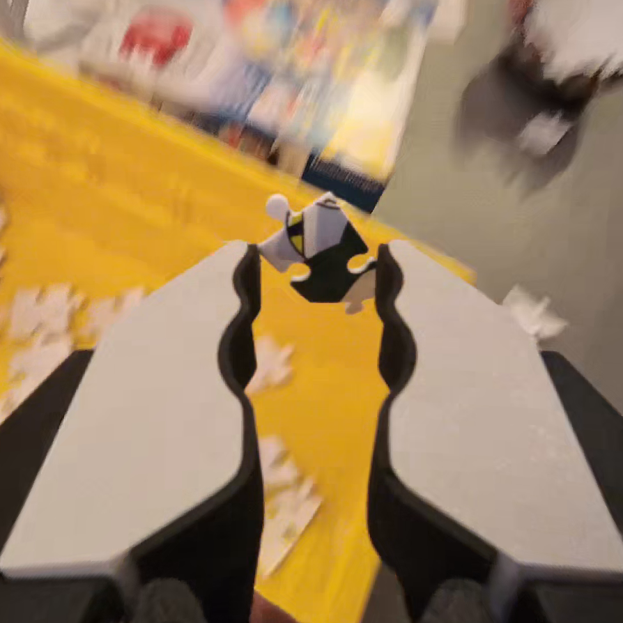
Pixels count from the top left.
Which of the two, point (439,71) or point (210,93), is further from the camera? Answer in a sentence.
Between point (439,71) and point (210,93), the greater distance from the camera belongs to point (439,71).
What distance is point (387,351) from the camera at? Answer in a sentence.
The distance between the lens and point (387,351) is 10.2 centimeters.
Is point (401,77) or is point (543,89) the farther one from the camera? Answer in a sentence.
Comparing point (543,89) and point (401,77), the more distant object is point (543,89).
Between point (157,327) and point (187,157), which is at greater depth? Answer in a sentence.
Comparing how far point (157,327) and point (187,157) are from the camera, the farther is point (187,157).
